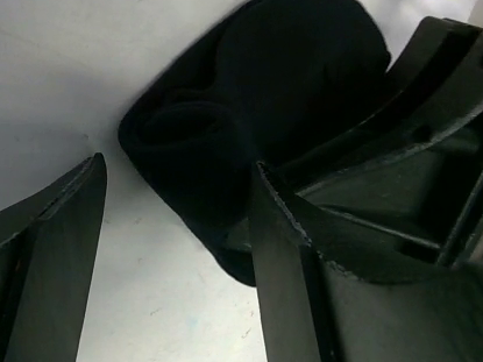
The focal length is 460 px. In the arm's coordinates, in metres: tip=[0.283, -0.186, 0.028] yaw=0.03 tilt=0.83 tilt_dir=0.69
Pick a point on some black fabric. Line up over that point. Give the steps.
Black fabric: pixel (286, 72)
Spot straight below the gripper: (175, 170)
Error right in the picture ≈ 0.061 m
Error up in the picture ≈ 0.019 m
Picture right, in the arm's axes = (cos(yaw), sin(yaw)) = (cos(0.03), sin(0.03)) = (1.000, 0.030)
Picture up, in the arm's axes = (-sin(yaw), cos(yaw)) = (-0.030, 1.000)
Move = error right · picture right + error up · picture up = 0.061 · (1.000, 0.030) + 0.019 · (-0.030, 1.000) = (0.060, 0.021) m
New position = tip + move = (0.283, -0.186) + (0.060, 0.021) = (0.343, -0.165) m
Distance to move = √(0.060² + 0.021²) = 0.064 m
Lined up before the move (within 0.02 m)? 0.064 ≥ 0.02, so no
